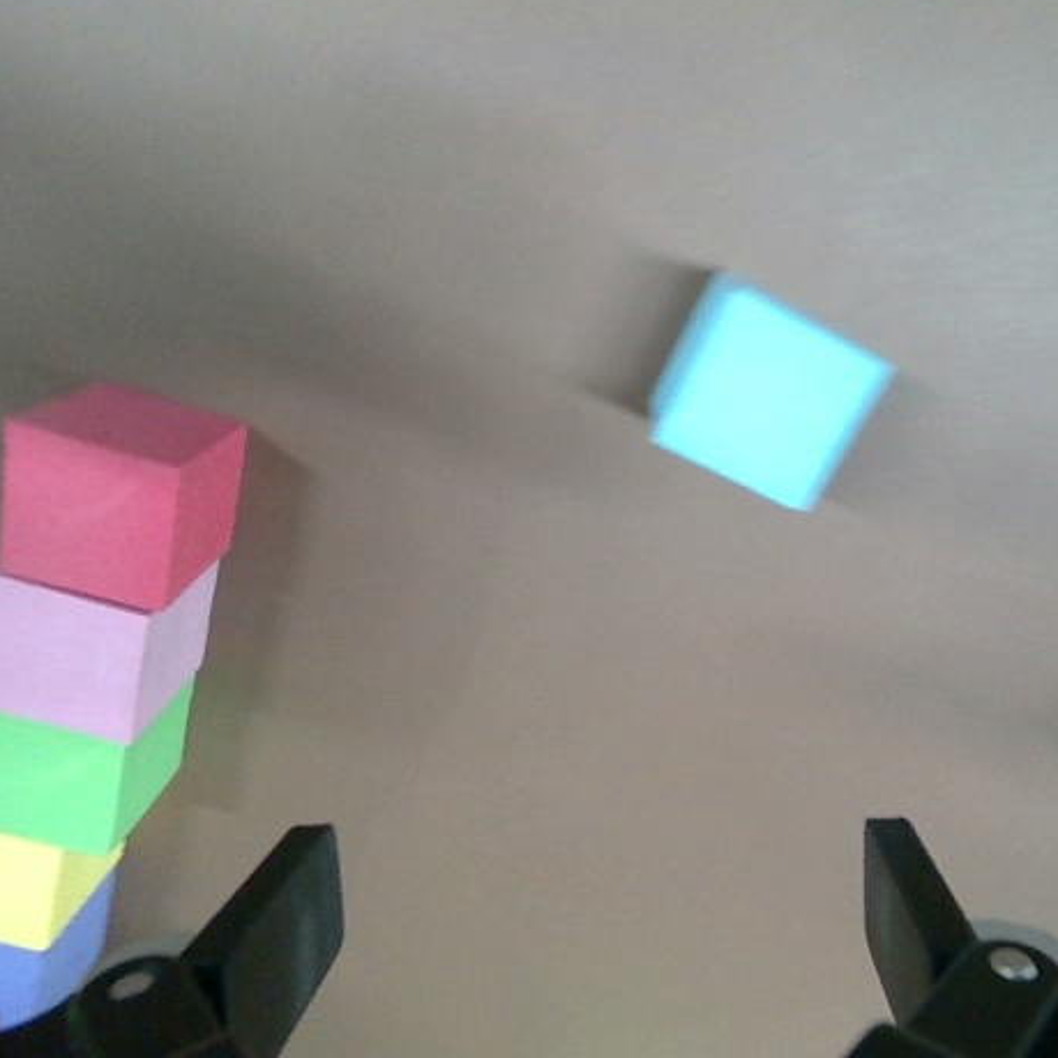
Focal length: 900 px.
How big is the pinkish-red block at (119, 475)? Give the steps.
Physical span ≈ 8.3 cm
Endpoints: (88, 595), (141, 392)
Span in the image = √((141 - 88)² + (595 - 392)²) = 210 px
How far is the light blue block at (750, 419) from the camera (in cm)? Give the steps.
Physical span ≈ 6.0 cm
Endpoints: (721, 474), (806, 318)
Span in the image = √((806 - 721)² + (474 - 318)²) = 178 px
Depth = focal length · physical span / span in the image = 900 · 6.0 / 178 = 30.3 cm
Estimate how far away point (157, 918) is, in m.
0.459
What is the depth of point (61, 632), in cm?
32.8
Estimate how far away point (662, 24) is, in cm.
31.6
